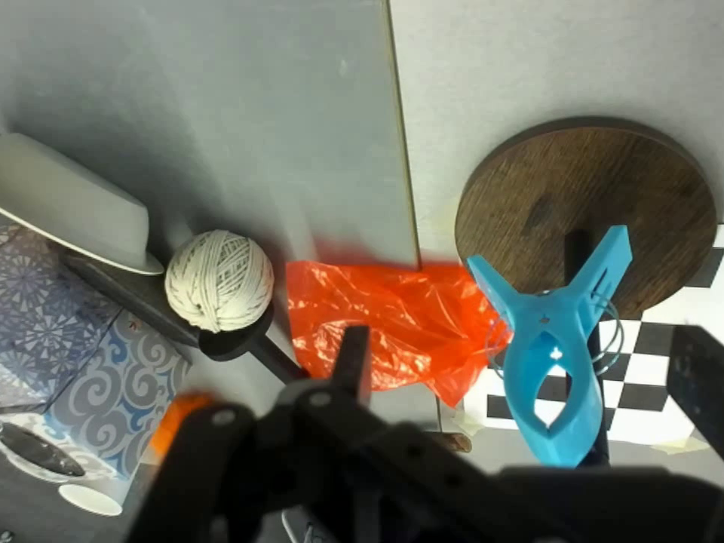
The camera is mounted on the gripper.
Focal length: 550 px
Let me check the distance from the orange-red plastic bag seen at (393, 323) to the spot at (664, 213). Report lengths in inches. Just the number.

8.7

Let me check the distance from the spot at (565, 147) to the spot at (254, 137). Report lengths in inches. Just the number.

8.1

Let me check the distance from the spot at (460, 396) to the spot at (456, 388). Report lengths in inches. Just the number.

0.5

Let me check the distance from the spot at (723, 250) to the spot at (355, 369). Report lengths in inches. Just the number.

13.0

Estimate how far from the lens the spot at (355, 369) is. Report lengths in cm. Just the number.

13.1

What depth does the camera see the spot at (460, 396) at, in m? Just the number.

0.493

